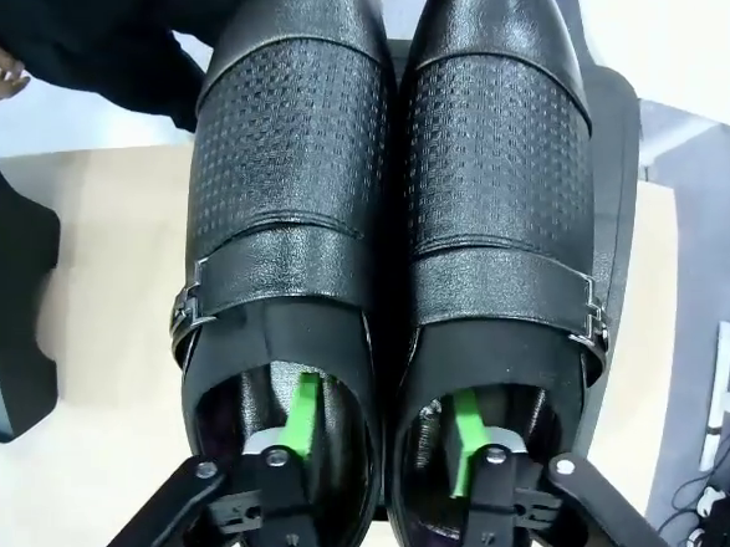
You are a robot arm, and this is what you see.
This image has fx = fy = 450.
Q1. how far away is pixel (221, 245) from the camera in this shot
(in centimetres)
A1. 11.9

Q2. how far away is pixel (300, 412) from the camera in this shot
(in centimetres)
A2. 11.6

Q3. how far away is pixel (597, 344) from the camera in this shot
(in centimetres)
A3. 11.0

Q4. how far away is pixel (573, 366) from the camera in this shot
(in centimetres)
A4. 10.7

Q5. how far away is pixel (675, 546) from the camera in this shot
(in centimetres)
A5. 107.2

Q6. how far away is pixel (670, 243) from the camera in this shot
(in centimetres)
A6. 30.5

